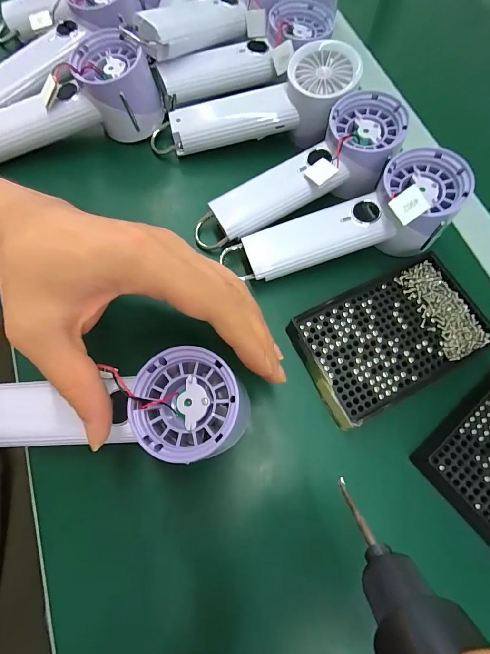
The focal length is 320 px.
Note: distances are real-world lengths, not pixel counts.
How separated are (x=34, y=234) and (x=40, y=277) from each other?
2.5 centimetres

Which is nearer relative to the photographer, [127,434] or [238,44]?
[127,434]

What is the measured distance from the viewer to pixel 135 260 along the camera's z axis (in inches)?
5.76

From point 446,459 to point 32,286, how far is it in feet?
0.88

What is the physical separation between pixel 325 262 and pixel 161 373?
16.0cm

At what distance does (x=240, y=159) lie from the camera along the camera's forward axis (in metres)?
0.32

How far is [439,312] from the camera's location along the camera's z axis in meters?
0.25

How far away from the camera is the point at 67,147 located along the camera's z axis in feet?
1.12

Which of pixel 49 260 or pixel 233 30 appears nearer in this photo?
pixel 49 260

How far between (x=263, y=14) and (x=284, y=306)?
28.6 centimetres

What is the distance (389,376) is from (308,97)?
0.781ft

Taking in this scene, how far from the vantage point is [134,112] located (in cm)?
29.0

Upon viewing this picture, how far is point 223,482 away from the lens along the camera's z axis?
0.25 m

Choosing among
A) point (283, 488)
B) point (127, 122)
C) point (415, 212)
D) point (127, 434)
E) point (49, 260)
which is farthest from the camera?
point (127, 122)

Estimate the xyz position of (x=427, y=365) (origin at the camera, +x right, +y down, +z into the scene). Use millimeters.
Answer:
(136, 29, 239)

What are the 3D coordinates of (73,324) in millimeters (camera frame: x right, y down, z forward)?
(-84, -1, 158)

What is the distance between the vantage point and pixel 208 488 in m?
0.25

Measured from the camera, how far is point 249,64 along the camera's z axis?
311 millimetres

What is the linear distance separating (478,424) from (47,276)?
0.929 feet

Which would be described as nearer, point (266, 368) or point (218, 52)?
point (266, 368)

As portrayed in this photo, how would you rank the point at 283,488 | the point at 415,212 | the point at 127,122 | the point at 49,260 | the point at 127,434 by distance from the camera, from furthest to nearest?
the point at 127,122 > the point at 283,488 > the point at 415,212 > the point at 127,434 > the point at 49,260

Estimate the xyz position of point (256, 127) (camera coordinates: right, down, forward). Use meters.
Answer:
(0.011, -0.188, 0.303)

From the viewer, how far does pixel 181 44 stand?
0.966ft
